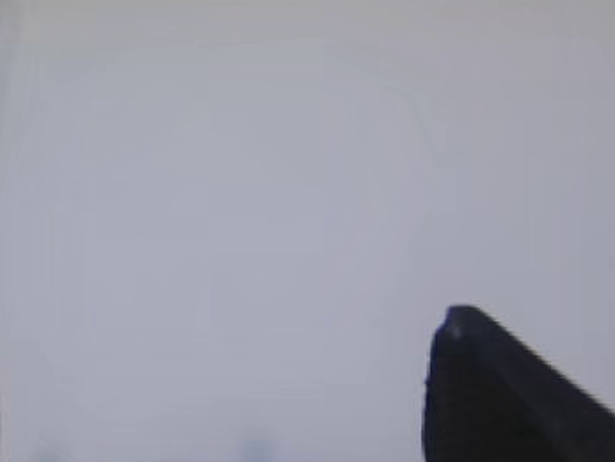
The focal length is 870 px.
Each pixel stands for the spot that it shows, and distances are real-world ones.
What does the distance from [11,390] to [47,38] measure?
0.638ft

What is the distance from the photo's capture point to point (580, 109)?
0.431 m

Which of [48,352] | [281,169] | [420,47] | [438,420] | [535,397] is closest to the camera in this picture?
[535,397]

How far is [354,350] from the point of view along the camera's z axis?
358 millimetres

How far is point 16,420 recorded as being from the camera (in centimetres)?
33.5

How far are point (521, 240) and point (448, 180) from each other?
4.1 cm

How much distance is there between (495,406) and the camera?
0.098 m

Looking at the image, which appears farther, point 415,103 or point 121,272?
point 415,103

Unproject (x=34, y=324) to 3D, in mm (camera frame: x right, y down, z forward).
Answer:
(-112, 39, 356)

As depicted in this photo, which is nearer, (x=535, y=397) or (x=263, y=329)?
(x=535, y=397)

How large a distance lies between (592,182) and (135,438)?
22.9 centimetres

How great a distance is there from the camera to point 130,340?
0.355 meters

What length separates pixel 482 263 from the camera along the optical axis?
38.3 centimetres

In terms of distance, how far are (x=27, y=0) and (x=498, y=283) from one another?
286 millimetres

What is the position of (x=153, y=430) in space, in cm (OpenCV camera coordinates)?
(-5.9, 7.6, 33.6)

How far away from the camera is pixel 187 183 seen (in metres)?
0.396

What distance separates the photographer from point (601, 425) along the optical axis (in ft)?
0.300

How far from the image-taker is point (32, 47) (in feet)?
1.442

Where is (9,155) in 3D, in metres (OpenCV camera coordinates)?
(-0.141, -0.035, 0.402)

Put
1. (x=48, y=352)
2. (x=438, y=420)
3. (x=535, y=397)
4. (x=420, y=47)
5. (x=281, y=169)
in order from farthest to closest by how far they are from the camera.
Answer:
1. (x=420, y=47)
2. (x=281, y=169)
3. (x=48, y=352)
4. (x=438, y=420)
5. (x=535, y=397)

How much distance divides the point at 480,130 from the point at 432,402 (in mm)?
319

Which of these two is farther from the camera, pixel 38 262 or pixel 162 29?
pixel 162 29

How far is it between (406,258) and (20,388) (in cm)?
16.8
